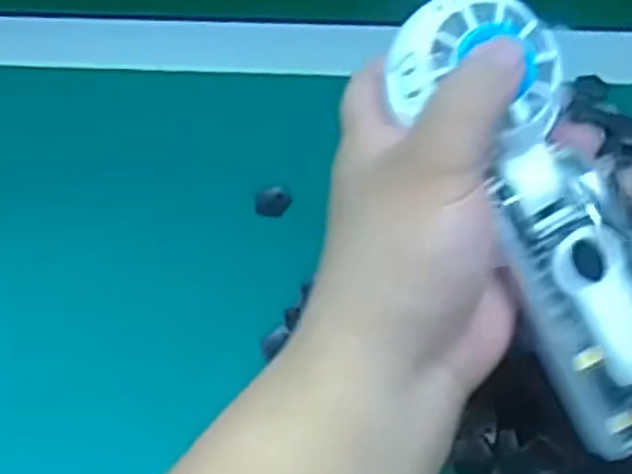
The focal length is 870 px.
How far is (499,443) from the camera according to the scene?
38.1 cm

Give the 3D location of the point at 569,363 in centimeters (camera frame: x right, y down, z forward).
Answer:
(9.3, 4.6, 30.9)

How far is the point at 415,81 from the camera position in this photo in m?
0.298

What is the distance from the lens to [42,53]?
0.602 m

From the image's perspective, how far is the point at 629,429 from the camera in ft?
1.001

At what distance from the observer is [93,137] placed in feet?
2.024

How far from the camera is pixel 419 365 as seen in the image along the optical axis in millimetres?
275

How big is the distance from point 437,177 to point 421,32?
0.197 feet

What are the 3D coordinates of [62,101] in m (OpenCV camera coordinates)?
(-0.171, -0.093, 0.609)

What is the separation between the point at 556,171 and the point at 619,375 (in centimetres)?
7.6

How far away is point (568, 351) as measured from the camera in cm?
30.7

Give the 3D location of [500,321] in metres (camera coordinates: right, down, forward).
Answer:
(0.067, 0.031, 0.309)

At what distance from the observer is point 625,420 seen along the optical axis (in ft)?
1.001

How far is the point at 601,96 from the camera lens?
0.470 meters

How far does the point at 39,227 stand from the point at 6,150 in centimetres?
5.4
